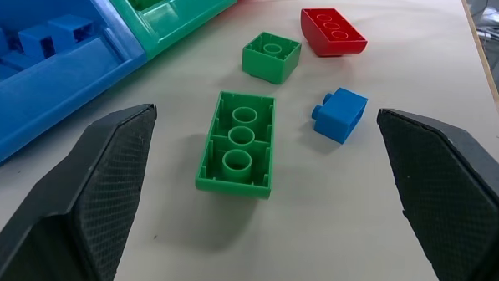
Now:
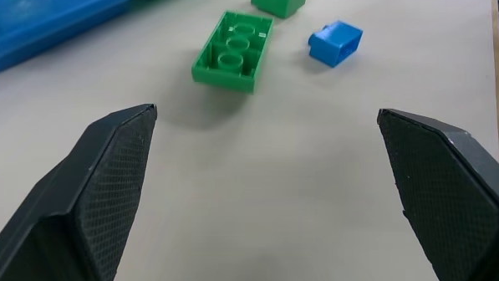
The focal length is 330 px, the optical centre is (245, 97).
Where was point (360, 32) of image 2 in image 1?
[365, 100]
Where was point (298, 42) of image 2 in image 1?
[300, 113]
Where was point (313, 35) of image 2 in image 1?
[317, 109]
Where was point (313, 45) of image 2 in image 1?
[318, 120]
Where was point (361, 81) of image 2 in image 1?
[374, 157]
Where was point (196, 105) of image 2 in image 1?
[201, 215]
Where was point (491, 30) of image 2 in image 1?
[484, 77]
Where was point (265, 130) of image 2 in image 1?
[285, 241]
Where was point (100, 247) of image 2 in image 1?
on the gripper
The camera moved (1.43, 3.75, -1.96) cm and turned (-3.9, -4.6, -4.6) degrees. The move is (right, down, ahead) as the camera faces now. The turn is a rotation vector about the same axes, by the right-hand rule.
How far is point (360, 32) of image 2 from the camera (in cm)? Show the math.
Same point in image 1: (365, 100)
Lens distortion: small
With the camera's turn undone = (365, 100) rotated by (3.9, 4.6, 4.6) degrees = (396, 88)
Shift in y = 88 - 32 = 56 px
Pixels from centre = 88 - 97 = -9 px
Depth = (focal length · move down - pixels from centre · move ahead) / shift = (330 · 3.75 - (-9) · (-1.96)) / 56 = (1237.5 - 17.64) / 56 = 1219.86 / 56 = 21.8 cm
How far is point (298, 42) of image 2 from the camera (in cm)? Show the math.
Same point in image 1: (300, 113)
Lens distortion: small
With the camera's turn undone = (300, 113) rotated by (3.9, 4.6, 4.6) degrees = (327, 96)
Shift in y = 96 - 42 = 54 px
Pixels from centre = 96 - 97 = -1 px
Depth = (focal length · move down - pixels from centre · move ahead) / shift = (330 · 3.75 - (-1) · (-1.96)) / 54 = (1237.5 - 1.96) / 54 = 1235.54 / 54 = 22.9 cm
